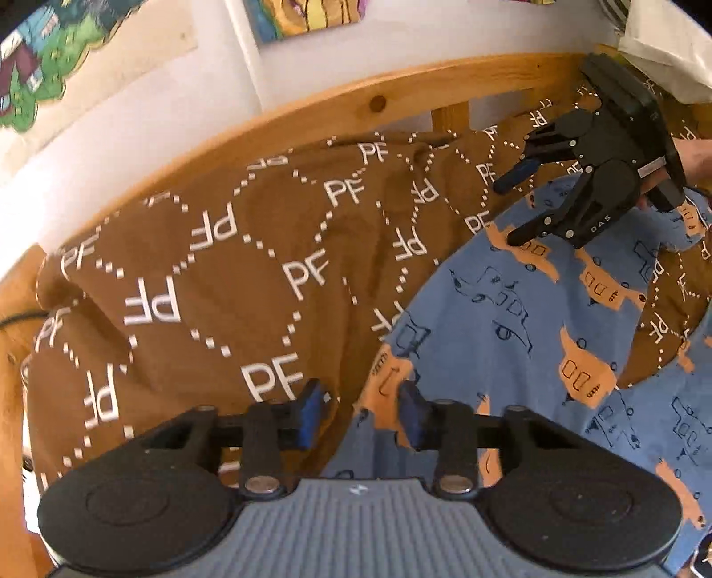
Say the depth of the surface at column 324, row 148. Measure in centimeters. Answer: The surface at column 324, row 148 sits 28.0 cm from the camera.
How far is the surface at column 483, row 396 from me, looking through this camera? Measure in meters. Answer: The surface at column 483, row 396 sits 0.200 m from the camera.
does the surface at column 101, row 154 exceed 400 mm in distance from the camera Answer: No
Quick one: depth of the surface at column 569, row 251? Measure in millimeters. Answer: The z-distance from the camera to the surface at column 569, row 251 is 275 mm.
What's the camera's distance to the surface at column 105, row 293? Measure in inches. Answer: The surface at column 105, row 293 sits 5.8 in from the camera.
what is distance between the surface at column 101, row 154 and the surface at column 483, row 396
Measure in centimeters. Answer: The surface at column 483, row 396 lies at a distance from the surface at column 101, row 154 of about 40.6 cm.
